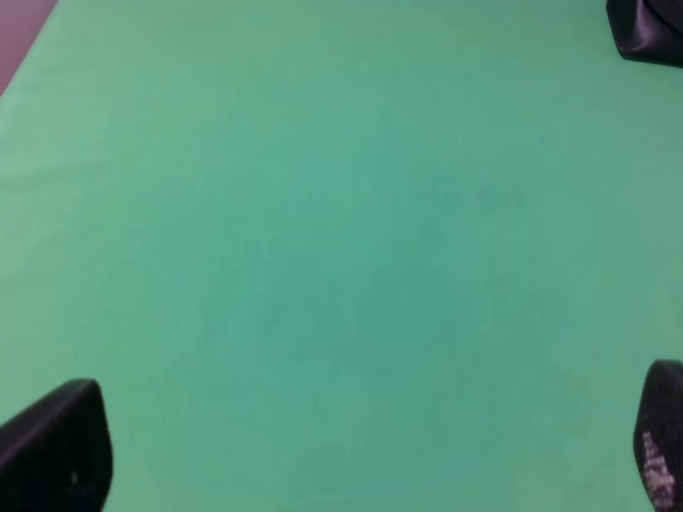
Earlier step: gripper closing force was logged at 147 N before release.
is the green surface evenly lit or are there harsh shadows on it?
It's lit fairly evenly, with only soft, gradual changes in shade and no harsh shadows.

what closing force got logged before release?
The logged closing force was 147 N.

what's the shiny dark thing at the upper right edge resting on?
The green surface

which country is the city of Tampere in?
Finland

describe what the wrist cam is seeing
A mostly empty green surface fills the view, with a bit of pinkish purple in the top left corner. Dark gripper fingertips show at the bottom left and bottom right. A shiny black object is partly cut off at the top right corner.

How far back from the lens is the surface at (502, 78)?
about 51.9 cm

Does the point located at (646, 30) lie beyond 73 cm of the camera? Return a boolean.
false

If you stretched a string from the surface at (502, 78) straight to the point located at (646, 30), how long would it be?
about 12.3 cm

